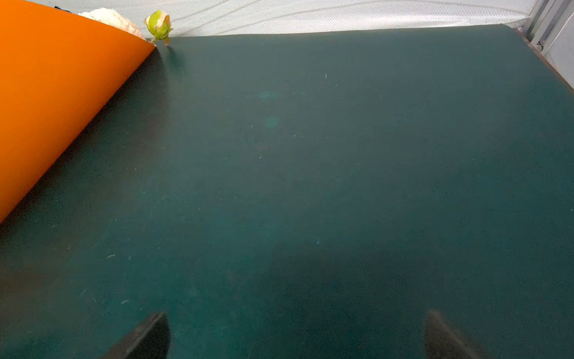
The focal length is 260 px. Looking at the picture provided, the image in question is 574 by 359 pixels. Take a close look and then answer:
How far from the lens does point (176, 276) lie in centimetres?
18.3

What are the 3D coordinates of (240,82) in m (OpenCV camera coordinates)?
(-0.056, -0.110, 0.317)

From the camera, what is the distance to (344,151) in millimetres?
240

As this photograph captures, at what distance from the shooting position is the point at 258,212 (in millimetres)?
208

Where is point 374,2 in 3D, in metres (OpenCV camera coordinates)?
(0.118, -0.225, 0.350)

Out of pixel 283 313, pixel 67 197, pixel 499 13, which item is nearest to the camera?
pixel 283 313

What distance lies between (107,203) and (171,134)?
8.5 centimetres

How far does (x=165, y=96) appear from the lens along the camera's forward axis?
31.1 centimetres

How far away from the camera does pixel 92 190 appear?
0.764ft

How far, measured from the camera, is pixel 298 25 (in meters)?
0.379

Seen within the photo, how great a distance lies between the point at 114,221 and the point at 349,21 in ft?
1.210

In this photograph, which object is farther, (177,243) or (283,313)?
(177,243)

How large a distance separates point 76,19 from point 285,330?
1.005ft

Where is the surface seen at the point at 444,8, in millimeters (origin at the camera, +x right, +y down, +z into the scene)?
(212, -216, 346)

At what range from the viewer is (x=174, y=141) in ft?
0.867

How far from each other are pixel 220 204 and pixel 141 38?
9.39 inches

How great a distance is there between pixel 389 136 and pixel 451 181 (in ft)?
0.213

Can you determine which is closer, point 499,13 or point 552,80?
point 552,80

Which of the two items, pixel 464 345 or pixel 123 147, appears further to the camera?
pixel 123 147

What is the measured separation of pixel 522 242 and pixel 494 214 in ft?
0.076

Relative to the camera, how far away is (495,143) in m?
0.234

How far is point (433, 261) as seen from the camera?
0.577ft

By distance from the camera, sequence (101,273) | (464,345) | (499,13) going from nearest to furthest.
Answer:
(464,345) < (101,273) < (499,13)
